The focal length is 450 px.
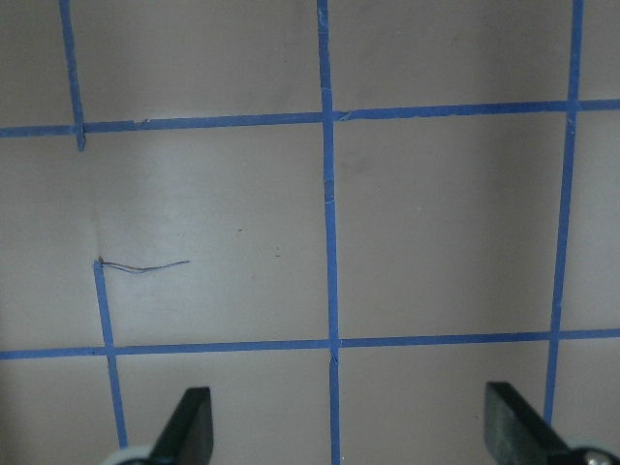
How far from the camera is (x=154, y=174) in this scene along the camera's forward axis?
0.455m

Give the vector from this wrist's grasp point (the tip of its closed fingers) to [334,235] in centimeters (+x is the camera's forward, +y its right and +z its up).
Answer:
(30.6, 1.2, 5.4)

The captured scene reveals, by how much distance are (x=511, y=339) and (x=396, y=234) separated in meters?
0.174

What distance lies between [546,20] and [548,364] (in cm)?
35.4

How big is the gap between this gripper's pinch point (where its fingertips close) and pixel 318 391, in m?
0.364

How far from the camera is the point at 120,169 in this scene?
1.491 feet

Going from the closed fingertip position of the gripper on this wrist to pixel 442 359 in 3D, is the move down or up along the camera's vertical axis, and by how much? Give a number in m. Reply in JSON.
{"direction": "down", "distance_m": 0.082}

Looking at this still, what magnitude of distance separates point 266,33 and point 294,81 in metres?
0.051

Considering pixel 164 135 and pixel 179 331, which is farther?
pixel 179 331

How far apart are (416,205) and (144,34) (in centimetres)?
31.2

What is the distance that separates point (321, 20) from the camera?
0.424 meters

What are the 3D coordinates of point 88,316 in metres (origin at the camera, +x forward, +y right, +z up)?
(0.488, -0.242, -0.091)

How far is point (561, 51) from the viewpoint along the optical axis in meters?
0.427

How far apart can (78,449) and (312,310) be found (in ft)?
1.058

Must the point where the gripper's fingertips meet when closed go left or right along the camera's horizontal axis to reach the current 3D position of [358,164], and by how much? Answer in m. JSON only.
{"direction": "right", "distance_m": 0.035}

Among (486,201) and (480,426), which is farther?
(480,426)

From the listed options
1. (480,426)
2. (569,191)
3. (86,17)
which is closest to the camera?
(86,17)

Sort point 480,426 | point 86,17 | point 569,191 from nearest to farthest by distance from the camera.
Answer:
point 86,17 < point 569,191 < point 480,426

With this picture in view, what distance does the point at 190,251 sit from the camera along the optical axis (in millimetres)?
472

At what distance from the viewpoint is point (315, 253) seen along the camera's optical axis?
47.1cm

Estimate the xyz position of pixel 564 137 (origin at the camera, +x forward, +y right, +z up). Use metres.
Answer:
(0.443, 0.249, 0.094)

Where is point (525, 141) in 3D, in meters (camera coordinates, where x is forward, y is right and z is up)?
(0.445, 0.211, 0.090)

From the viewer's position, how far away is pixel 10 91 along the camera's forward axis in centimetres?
43.9

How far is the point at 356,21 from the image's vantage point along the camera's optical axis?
1.390 feet

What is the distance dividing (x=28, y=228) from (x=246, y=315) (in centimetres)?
24.4

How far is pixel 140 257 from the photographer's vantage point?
0.474 meters

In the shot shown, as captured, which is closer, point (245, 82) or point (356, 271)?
point (245, 82)
